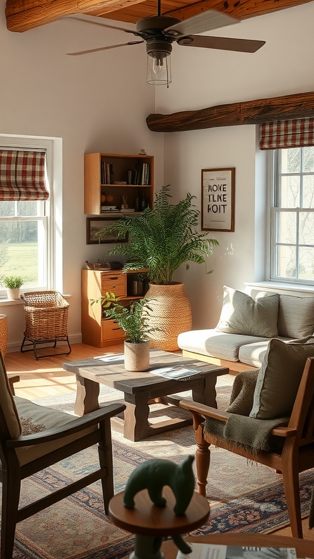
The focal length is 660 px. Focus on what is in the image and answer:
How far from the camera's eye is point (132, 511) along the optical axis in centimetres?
144

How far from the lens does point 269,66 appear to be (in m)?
6.51

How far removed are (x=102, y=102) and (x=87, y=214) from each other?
4.20 feet

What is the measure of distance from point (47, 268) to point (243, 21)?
3367 mm

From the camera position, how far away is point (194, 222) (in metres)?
7.38

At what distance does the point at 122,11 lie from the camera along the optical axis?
711 cm

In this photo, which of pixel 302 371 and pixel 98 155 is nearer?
pixel 302 371

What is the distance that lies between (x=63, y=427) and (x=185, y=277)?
197 inches

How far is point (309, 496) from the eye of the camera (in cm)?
349

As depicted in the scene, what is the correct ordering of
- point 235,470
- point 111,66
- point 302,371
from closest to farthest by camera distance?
point 302,371
point 235,470
point 111,66

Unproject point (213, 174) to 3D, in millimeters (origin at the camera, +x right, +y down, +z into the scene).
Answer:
(626, -1168, 7261)

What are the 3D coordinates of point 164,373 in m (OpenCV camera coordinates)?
(0.05, 0.63, 4.44)

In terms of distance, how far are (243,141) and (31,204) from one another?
2.39 metres

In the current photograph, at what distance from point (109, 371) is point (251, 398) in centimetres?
142

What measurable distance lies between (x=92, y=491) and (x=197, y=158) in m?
4.69

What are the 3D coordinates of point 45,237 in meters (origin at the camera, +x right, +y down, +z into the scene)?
(-1.23, -0.46, 7.26)

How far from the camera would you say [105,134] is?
7.44 m

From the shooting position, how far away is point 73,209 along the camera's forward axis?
23.8ft

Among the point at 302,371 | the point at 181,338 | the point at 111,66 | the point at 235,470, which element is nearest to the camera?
the point at 302,371

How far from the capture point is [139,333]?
4.48 metres

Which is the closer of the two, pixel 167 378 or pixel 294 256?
pixel 167 378

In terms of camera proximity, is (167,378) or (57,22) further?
(57,22)

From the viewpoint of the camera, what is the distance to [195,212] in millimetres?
7508
